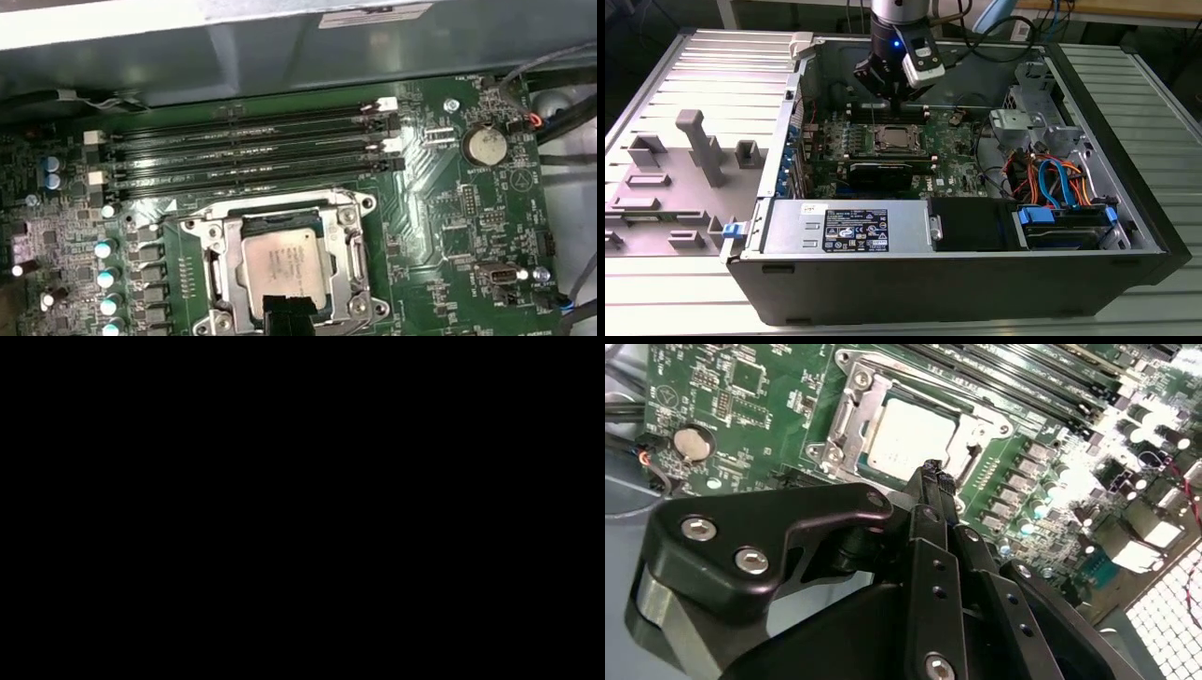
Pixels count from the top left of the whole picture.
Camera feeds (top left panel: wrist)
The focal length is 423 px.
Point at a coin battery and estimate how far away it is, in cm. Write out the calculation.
Position in the image: (482, 145)
Endpoints: (461, 144), (508, 144)
Span in pixels = 508 - 461 = 47 px
Actual span ~ 2.3 cm
Distance from the camera = focal length * actual span / span in pixels = 423 * 2.3 / 47 = 20.7 cm
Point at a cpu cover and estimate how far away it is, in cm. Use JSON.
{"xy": [215, 251], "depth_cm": 21.9}
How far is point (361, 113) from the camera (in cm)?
22.3
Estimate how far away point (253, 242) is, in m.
0.21
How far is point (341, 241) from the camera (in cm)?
21.6
